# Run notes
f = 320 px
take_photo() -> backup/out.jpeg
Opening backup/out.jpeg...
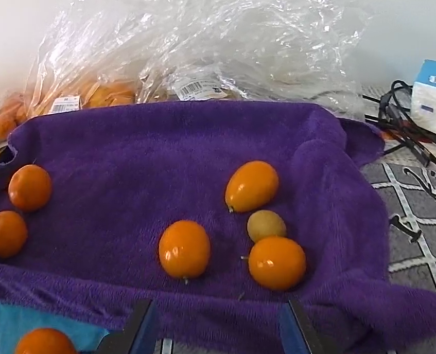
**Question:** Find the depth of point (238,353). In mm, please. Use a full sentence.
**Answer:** Point (238,353) appears at a camera distance of 148 mm.

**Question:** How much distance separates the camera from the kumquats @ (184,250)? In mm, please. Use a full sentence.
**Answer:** The scene depth at the kumquats @ (184,250) is 178 mm.

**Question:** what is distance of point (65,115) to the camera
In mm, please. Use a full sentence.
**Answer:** The distance from the camera to point (65,115) is 328 mm.

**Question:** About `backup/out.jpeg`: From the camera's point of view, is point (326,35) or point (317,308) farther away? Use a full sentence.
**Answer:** Of point (317,308) and point (326,35), the camera is farther from point (326,35).

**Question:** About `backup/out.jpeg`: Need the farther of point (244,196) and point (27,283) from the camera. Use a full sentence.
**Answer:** Out of point (244,196) and point (27,283), the one further from the camera is point (244,196).

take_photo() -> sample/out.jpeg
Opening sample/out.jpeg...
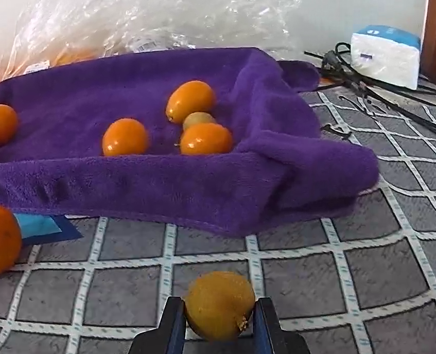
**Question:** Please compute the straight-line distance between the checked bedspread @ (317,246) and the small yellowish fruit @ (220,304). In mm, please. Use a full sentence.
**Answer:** Taking depth into account, the checked bedspread @ (317,246) and the small yellowish fruit @ (220,304) are 75 mm apart.

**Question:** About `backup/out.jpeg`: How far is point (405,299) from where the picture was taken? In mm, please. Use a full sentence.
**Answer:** Point (405,299) sits 120 mm from the camera.

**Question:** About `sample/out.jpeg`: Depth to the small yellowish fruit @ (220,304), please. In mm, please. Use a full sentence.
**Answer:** The small yellowish fruit @ (220,304) has a depth from the camera of 98 mm.

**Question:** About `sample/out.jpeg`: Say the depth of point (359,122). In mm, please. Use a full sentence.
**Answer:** Point (359,122) is at a depth of 249 mm.

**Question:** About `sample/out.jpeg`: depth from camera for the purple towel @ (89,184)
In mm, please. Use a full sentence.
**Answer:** The distance between the lens and the purple towel @ (89,184) is 169 mm.

